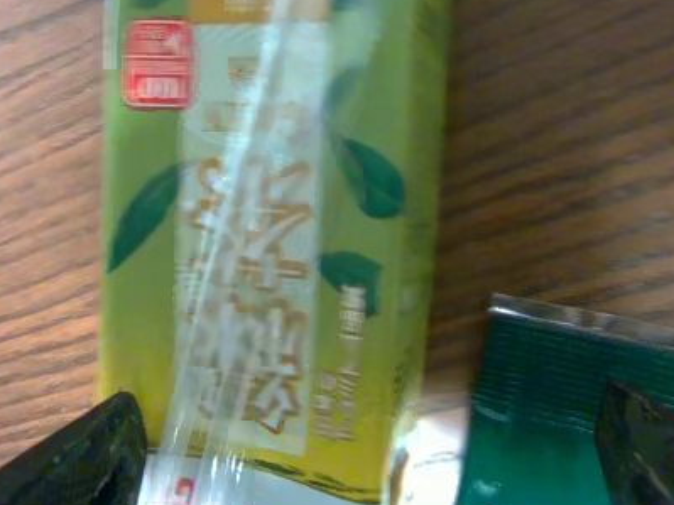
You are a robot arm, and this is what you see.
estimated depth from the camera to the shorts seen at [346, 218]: Not in frame.
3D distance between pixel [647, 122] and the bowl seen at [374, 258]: No bowl visible.
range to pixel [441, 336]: 12 cm.
